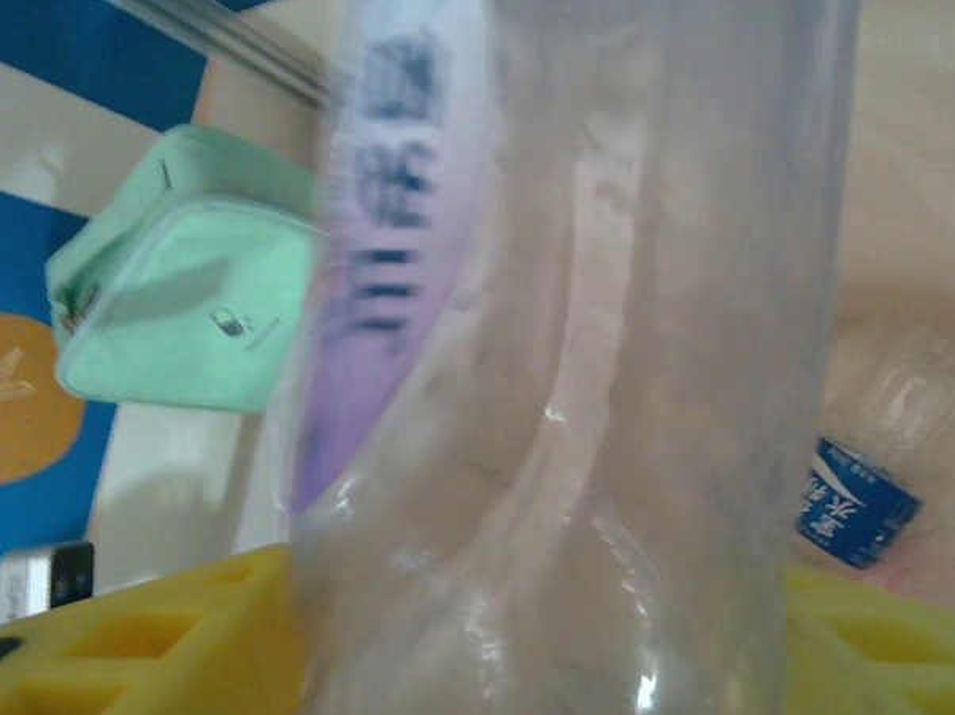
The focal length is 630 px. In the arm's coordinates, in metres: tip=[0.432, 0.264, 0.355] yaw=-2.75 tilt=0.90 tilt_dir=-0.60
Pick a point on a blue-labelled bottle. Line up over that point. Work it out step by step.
Blue-labelled bottle: pixel (855, 501)
Spot straight below the gripper: (818, 529)
Offset right in the picture ≈ 0.017 m
Offset up in the picture ≈ 0.013 m
Picture right, in the arm's axes = (cos(yaw), sin(yaw)) = (cos(-2.75), sin(-2.75)) = (-0.924, -0.382)
Picture up, in the arm's axes = (-sin(yaw), cos(yaw)) = (0.382, -0.924)
Move = offset right × picture right + offset up × picture up = 0.017 × (-0.924, -0.382) + 0.013 × (0.382, -0.924) = (-0.011, -0.019) m
Target = tip + move = (0.432, 0.264) + (-0.011, -0.019) = (0.421, 0.245) m
Length of the move = √((-0.011)² + (-0.019)²) = 0.022 m
Already lined up (within 0.02 m)? 0.022 ≥ 0.02, so no
